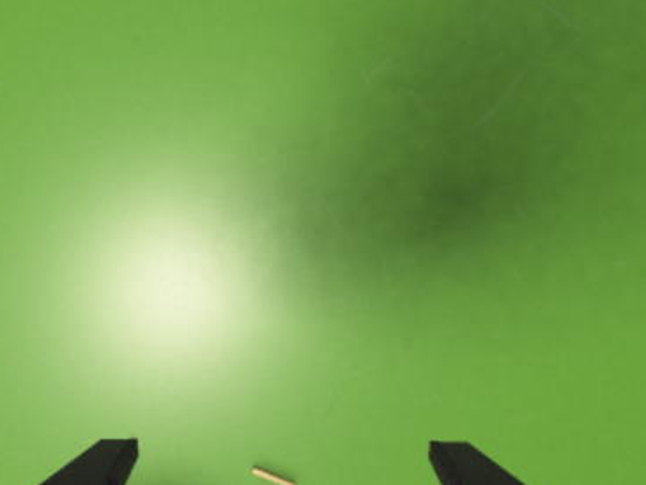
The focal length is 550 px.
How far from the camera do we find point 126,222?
237mm

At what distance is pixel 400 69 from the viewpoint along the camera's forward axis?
23.5 centimetres

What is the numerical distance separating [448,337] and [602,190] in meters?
0.089

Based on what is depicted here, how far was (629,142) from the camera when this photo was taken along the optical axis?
0.805 feet

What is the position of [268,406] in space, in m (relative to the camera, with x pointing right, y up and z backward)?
(-0.026, -0.076, -0.252)

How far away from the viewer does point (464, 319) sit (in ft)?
0.826

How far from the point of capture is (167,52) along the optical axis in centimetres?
22.9

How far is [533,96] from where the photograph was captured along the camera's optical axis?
24.0 centimetres

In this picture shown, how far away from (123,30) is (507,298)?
20.0 centimetres

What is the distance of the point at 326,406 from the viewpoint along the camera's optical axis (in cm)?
25.4

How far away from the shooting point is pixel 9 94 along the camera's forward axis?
0.744ft

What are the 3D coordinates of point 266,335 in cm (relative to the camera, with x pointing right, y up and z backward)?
(-2.6, -4.2, -24.8)

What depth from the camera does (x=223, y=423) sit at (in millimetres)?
252

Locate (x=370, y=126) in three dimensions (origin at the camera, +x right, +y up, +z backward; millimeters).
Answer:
(19, 48, -238)
